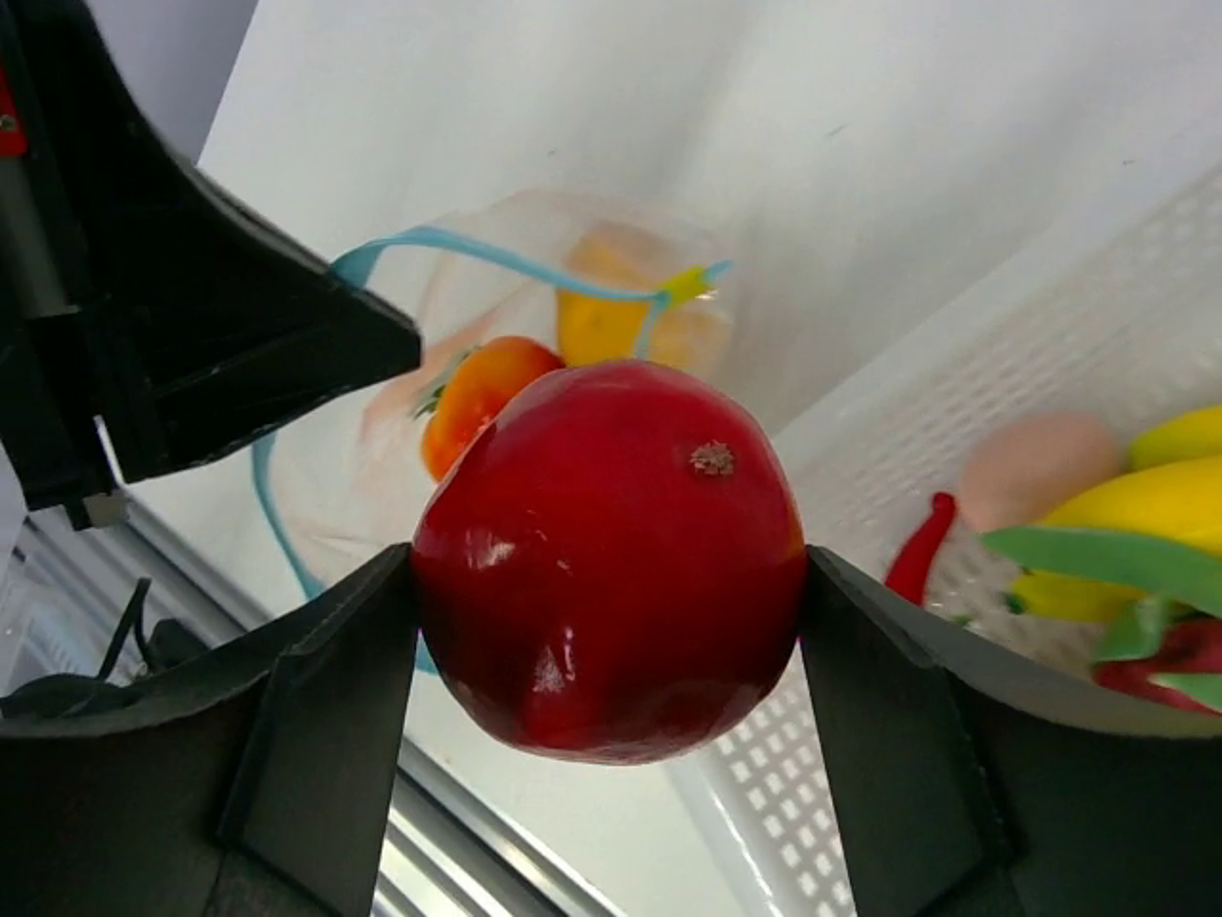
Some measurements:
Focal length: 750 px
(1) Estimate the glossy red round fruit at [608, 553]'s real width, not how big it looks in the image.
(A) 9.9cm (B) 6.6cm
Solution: B
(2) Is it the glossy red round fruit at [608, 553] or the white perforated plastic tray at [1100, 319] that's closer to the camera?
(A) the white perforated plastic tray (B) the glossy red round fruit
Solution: B
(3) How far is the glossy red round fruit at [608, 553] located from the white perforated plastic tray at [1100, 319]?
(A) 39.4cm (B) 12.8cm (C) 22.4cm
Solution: C
